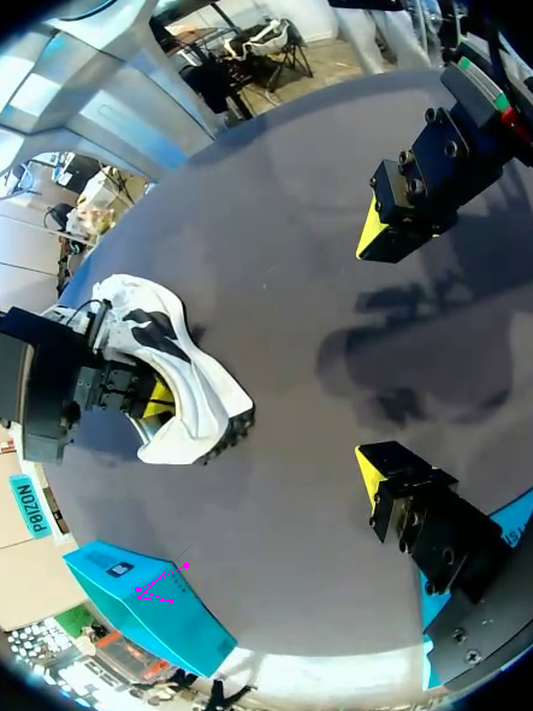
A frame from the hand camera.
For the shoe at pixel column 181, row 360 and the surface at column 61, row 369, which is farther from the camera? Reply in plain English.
The shoe at pixel column 181, row 360, it's more distant.
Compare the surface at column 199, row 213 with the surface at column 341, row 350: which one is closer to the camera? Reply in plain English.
That's the surface at column 341, row 350.
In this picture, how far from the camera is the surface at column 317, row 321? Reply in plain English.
Depth: 24.4 centimetres.
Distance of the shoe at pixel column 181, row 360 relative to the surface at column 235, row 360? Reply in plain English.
roughly 6.4 centimetres
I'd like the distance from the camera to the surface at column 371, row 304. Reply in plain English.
The surface at column 371, row 304 sits about 22.4 centimetres away.
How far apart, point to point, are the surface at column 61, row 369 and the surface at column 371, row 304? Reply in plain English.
The distance is about 25.9 centimetres.
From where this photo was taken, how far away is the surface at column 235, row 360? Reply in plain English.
Around 27.9 centimetres.
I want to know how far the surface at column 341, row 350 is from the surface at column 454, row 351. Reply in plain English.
roughly 11.4 centimetres
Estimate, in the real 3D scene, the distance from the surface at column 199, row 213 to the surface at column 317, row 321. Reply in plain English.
About 22.5 centimetres, straight-line.
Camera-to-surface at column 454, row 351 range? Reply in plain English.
The depth is 19.2 centimetres.
